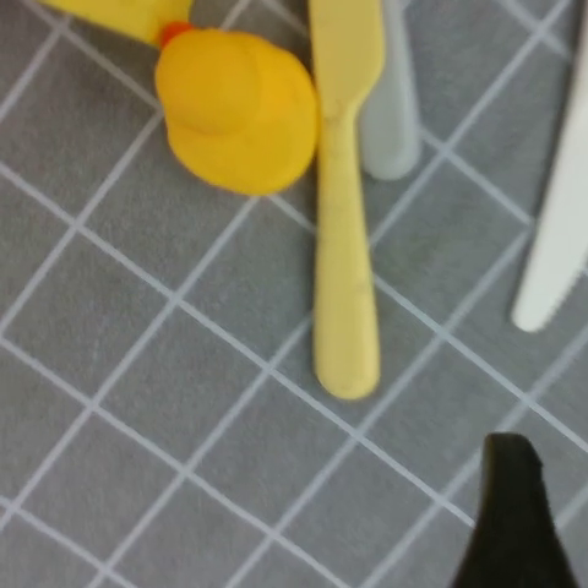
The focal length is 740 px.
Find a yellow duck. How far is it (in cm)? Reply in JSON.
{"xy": [240, 110], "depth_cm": 21.3}
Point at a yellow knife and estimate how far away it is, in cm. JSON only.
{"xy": [343, 207], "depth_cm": 24.1}
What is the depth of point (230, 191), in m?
0.25
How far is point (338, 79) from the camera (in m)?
0.23
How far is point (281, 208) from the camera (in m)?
0.25
